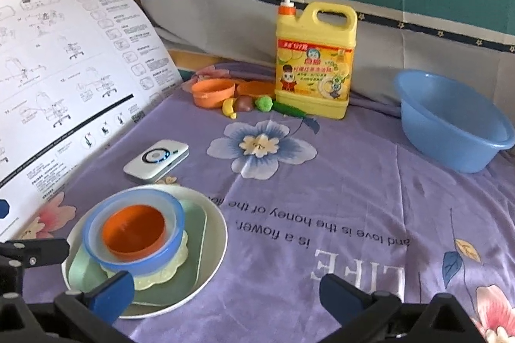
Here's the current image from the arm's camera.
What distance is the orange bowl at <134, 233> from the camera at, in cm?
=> That's 28.0 cm.
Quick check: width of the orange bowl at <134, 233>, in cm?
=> I'd estimate 6.4 cm.
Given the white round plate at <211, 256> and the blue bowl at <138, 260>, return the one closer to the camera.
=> The blue bowl.
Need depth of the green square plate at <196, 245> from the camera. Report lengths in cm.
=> Depth: 29.1 cm.
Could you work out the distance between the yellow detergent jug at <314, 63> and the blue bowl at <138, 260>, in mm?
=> 445 mm
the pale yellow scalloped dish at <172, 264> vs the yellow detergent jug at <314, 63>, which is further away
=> The yellow detergent jug lies farther out.
